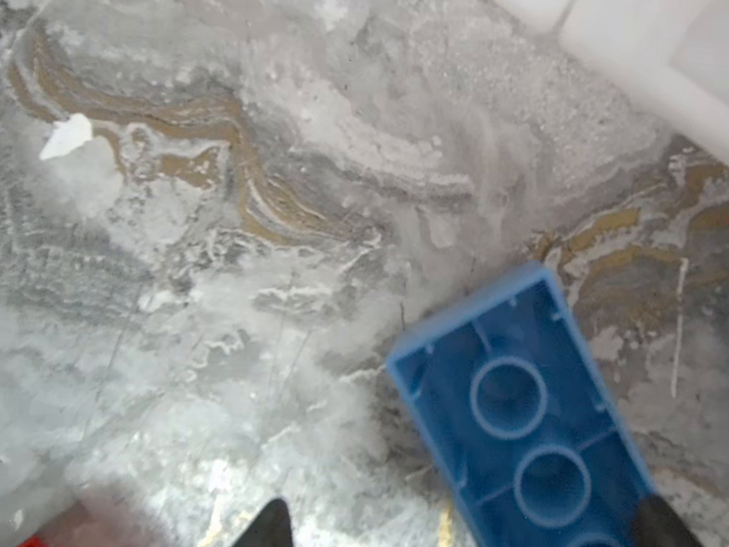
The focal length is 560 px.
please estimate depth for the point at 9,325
14.0 centimeters
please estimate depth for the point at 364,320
12.2 centimeters
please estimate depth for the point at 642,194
10.7 centimeters
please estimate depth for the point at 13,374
14.1 centimeters
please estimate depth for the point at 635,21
7.1 centimeters
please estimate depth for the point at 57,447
14.0 centimeters
